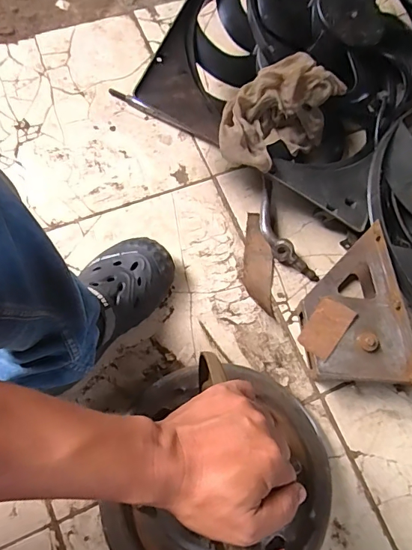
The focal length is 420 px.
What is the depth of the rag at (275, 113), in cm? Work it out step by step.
Endpoints: (327, 69), (232, 165)
Real span ≈ 21.8 cm
Span in pixels = √((327 − 232)² + (165 − 69)²) = 135 px
Depth = focal length × real span ÷ span in pixels = 420 × 21.8 ÷ 135 = 67.8 cm
